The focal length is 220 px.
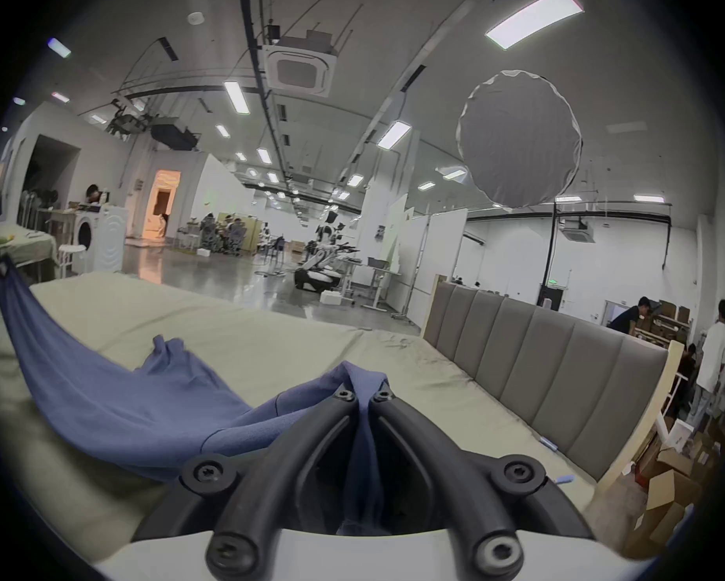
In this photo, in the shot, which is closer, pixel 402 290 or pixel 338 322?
pixel 338 322

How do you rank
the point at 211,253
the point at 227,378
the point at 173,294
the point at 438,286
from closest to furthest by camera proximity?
the point at 227,378 → the point at 173,294 → the point at 438,286 → the point at 211,253

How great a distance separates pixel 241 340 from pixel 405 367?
23.31 inches

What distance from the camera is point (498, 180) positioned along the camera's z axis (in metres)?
1.064

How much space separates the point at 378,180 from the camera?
6.090 meters

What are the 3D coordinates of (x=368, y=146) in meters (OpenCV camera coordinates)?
(0.217, -4.931, 6.661)

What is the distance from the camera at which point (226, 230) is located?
589.4 cm

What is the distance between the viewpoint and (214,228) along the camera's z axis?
17.646 feet

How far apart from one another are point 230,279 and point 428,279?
3.271m

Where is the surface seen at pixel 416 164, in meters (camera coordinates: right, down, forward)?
(2.113, -4.961, 7.717)

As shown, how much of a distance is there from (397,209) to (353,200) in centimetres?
495.0

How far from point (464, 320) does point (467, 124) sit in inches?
48.31

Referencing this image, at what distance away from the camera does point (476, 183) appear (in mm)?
1218

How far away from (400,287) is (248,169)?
841.3cm

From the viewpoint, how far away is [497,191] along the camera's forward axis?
1.098 metres

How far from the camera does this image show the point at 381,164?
6008 mm

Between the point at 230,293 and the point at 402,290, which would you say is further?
the point at 402,290

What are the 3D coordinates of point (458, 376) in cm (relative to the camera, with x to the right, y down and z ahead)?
(37.2, 33.4, 77.6)

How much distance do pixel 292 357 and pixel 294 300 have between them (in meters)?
2.686

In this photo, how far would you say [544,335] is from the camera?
53.6cm

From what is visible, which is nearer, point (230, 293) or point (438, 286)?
point (438, 286)

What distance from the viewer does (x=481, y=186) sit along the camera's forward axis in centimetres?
119.5

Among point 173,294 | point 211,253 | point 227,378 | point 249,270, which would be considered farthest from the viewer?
point 211,253
